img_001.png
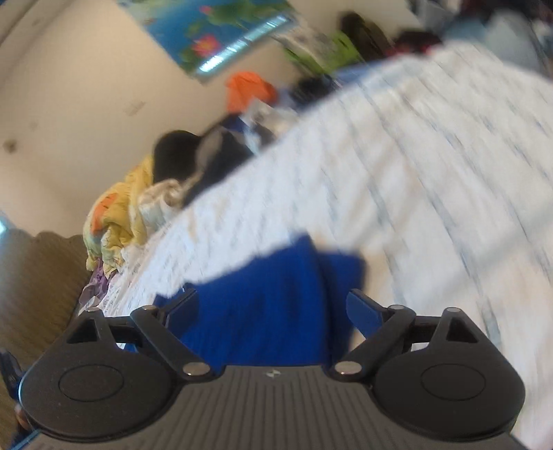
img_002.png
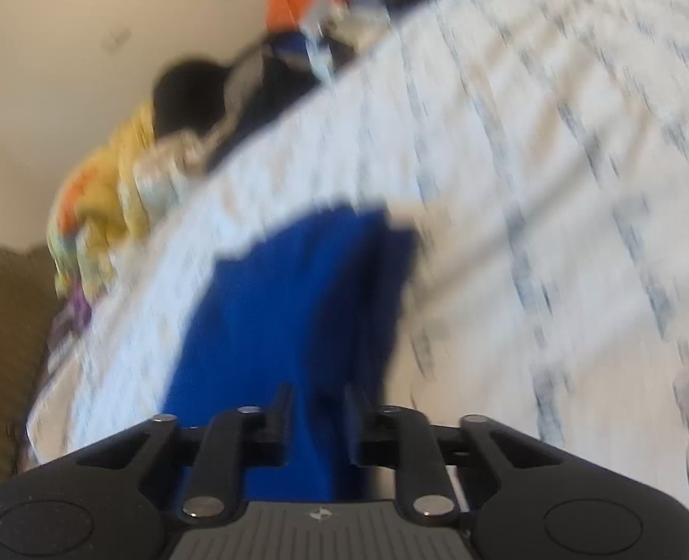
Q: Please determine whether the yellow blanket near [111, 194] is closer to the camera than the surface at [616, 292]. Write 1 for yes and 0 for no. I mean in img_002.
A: 0
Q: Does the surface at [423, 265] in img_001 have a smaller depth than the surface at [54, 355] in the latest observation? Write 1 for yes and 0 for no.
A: 1
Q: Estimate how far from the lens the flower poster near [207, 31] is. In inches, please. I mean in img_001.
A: 65.1 inches.
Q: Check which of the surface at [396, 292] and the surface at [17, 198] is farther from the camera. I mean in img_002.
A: The surface at [17, 198].
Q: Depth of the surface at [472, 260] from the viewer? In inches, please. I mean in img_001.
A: 6.5 inches.
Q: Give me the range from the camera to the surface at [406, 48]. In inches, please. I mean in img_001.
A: 41.4 inches.
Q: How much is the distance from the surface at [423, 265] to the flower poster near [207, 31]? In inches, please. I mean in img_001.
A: 93.8 inches.
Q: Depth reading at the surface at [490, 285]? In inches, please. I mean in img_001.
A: 5.6 inches.
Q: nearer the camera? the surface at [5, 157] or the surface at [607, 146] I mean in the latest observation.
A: The surface at [607, 146].
